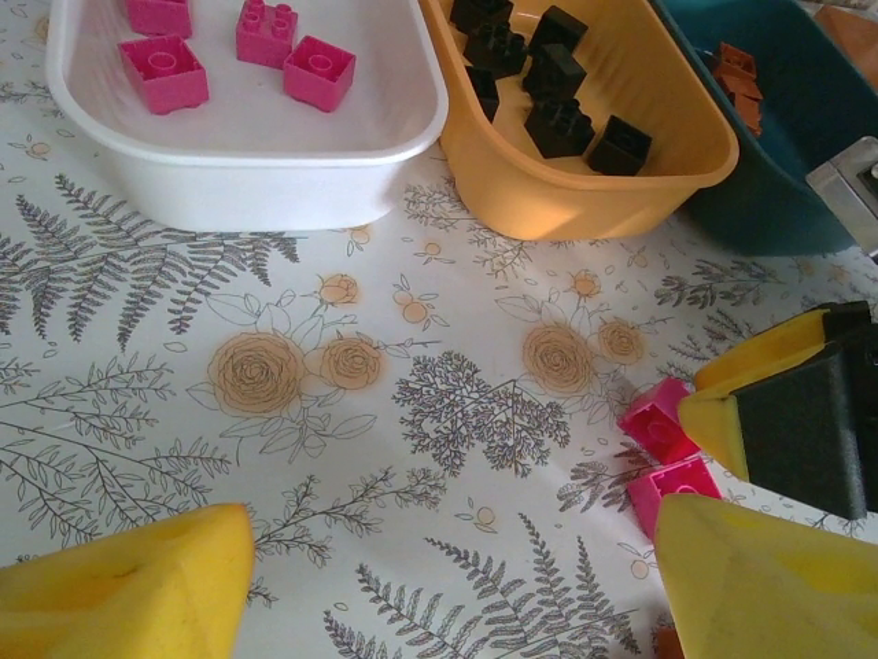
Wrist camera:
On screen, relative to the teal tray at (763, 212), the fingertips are lower.
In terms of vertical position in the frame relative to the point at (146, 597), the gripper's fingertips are further up.
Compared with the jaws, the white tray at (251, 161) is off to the left.
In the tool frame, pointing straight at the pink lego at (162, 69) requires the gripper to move up.
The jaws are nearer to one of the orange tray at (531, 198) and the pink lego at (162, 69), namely the orange tray.
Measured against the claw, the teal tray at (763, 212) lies right.
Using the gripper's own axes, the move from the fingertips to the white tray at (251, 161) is 8 centimeters to the left, 4 centimeters up and 15 centimeters forward.
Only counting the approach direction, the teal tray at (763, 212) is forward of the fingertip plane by 24 centimeters.
